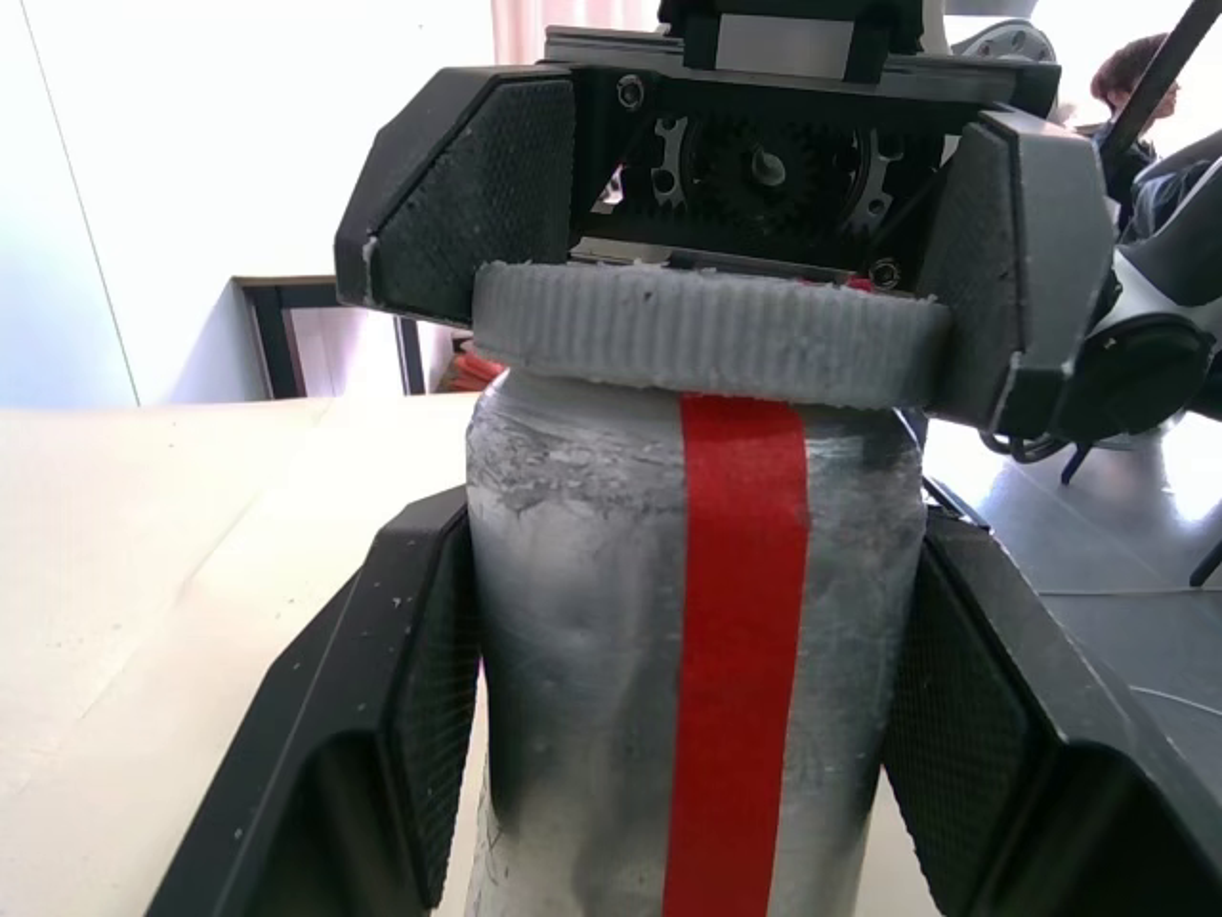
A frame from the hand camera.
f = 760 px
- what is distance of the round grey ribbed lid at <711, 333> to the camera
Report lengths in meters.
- Maybe 0.062 meters.
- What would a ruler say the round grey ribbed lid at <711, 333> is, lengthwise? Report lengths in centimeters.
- About 4.1 centimeters.
